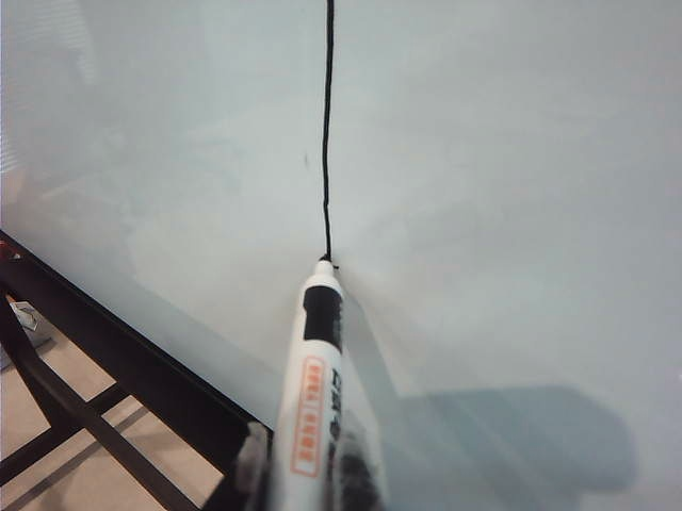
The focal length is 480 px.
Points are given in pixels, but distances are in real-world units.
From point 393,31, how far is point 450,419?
139mm

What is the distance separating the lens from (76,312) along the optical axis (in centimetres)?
45.1

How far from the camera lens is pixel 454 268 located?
15.1 cm

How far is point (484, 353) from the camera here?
160mm

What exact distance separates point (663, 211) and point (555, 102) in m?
0.03

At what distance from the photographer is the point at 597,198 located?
11.4 cm

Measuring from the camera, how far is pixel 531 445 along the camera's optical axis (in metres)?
0.17

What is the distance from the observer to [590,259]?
0.12 m

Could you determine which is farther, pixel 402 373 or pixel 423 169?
pixel 402 373

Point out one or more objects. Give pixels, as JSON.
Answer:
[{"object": "pen", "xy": [317, 374]}]

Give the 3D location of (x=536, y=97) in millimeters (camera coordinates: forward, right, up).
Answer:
(112, 44, 36)

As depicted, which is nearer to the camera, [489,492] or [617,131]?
[617,131]

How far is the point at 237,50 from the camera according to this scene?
0.578 feet

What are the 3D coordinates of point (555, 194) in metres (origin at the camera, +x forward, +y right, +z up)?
(0.120, 0.051, 0.015)

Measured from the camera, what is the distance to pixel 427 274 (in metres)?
0.16

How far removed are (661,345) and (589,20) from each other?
0.256 ft

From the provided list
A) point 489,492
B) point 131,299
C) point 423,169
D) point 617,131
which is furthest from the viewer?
point 131,299

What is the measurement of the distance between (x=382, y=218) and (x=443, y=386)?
0.225 ft
